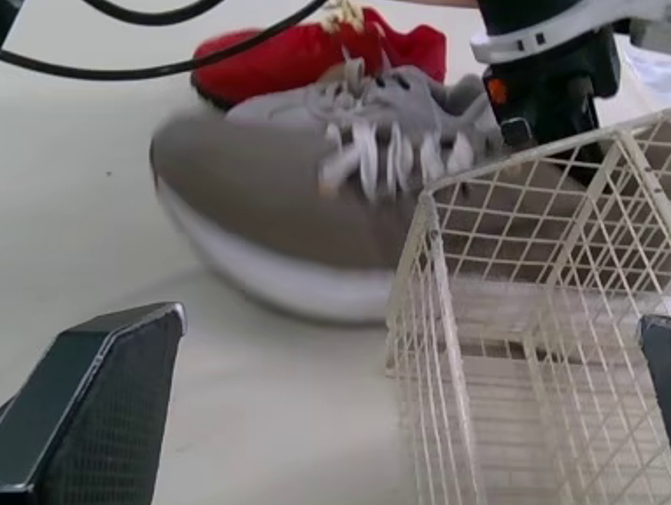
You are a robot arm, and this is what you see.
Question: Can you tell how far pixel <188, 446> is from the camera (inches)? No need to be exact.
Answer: Its depth is about 10 in.

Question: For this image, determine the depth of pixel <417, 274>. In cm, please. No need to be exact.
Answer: The camera is 28 cm from pixel <417, 274>.

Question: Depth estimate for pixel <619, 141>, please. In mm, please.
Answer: Its depth is about 233 mm.

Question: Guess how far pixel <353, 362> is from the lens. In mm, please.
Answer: Around 300 mm.

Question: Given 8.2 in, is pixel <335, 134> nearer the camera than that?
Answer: No.

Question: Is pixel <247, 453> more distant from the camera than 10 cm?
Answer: Yes.

